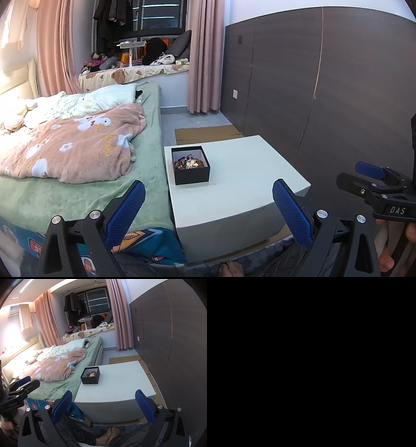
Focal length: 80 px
Depth to the table at pixel column 120, row 380, please. Answer: 0.49m
Depth to the point at column 94, row 329, please. Answer: 1.92m
Depth to the point at column 99, row 418, please. Answer: 0.52m
Depth to the point at column 85, row 330, please. Answer: 1.99m
Depth to the point at column 72, row 412, please. Answer: 0.46m
Depth to the point at column 125, row 305, please. Answer: 1.39m
